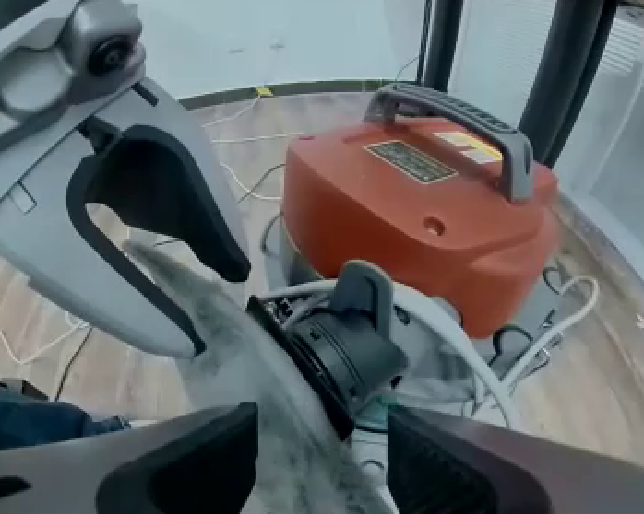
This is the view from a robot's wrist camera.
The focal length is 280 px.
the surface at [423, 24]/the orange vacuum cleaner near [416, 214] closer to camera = orange vacuum cleaner near [416, 214]
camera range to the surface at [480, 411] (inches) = 7.5
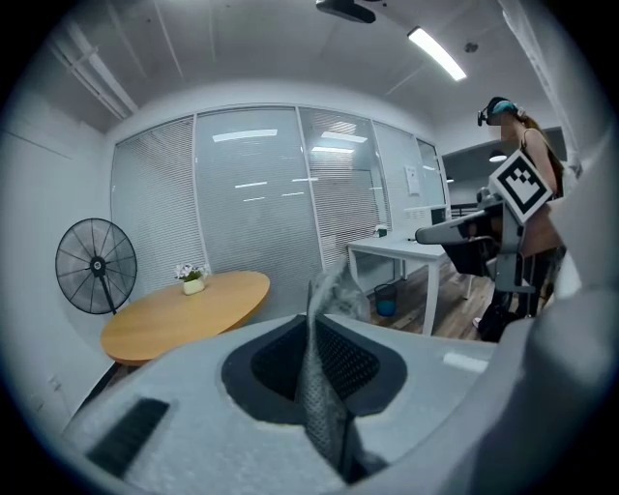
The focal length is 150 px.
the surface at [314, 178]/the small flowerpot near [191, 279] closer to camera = small flowerpot near [191, 279]
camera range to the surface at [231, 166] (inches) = 46.2
